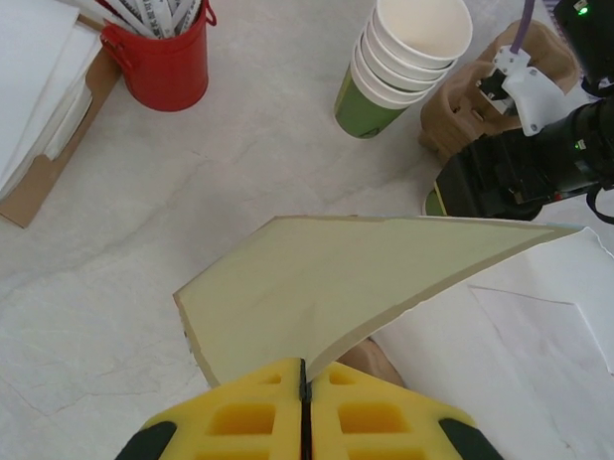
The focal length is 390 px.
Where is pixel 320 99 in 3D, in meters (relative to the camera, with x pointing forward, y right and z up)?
(0.484, 0.016, 0.161)

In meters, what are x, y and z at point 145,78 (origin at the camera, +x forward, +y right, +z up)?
(0.379, -0.159, 0.148)

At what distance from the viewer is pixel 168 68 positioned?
364 millimetres

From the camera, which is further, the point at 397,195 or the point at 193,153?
the point at 397,195

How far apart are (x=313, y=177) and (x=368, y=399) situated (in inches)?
15.58

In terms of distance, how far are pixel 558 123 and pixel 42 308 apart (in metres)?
0.47

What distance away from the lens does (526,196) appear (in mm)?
324

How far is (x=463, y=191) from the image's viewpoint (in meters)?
0.34

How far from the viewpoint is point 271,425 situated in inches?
2.72

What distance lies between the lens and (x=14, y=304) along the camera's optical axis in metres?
0.35

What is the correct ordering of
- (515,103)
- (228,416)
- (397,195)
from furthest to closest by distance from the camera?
(397,195) > (515,103) > (228,416)

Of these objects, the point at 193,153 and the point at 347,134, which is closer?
the point at 193,153

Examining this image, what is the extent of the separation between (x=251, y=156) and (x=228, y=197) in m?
0.06

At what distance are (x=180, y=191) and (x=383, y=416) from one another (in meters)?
0.38

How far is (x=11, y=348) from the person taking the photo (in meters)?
0.34

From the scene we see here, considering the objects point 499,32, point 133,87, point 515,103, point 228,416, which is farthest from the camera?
point 499,32

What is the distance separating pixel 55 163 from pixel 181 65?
15.3 cm

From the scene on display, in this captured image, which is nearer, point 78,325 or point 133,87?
point 78,325

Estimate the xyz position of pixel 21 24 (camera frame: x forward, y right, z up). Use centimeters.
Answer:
(35.7, -26.5, 19.1)

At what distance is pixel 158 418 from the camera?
0.06 m

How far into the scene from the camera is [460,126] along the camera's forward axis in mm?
412

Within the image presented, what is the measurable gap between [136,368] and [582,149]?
0.41 metres

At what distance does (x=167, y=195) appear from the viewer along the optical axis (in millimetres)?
409
